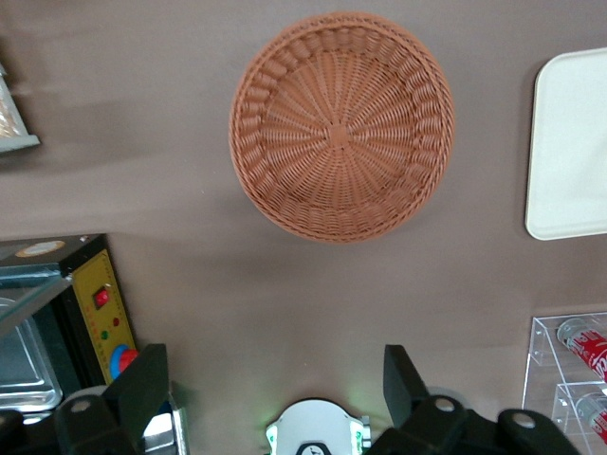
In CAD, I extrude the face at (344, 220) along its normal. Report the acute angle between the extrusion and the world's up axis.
Roughly 54 degrees.

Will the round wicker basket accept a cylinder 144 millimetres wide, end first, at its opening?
Yes.

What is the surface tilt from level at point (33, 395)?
Roughly 2 degrees.

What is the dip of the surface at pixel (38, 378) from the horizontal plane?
Roughly 4 degrees.

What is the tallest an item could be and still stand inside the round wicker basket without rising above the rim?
Roughly 47 millimetres.

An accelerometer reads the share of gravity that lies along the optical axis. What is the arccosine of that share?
Roughly 19 degrees.

